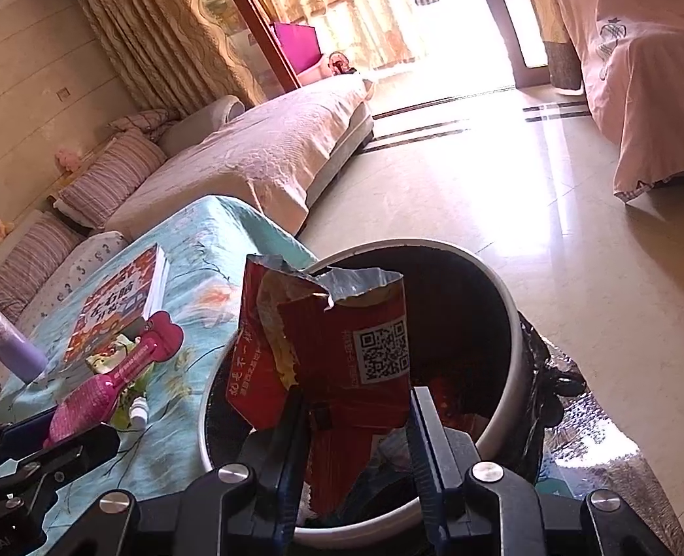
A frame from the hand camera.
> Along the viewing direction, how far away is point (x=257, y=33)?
Roughly 2.09 m
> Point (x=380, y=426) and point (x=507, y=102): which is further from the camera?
Point (x=507, y=102)
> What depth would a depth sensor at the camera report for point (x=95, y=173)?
Roughly 1.98 m
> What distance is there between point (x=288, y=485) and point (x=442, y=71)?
Roughly 2.99 m
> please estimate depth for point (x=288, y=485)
Roughly 0.08 m
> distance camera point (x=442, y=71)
Roughly 2.55 m
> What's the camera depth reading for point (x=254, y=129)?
Roughly 1.62 m
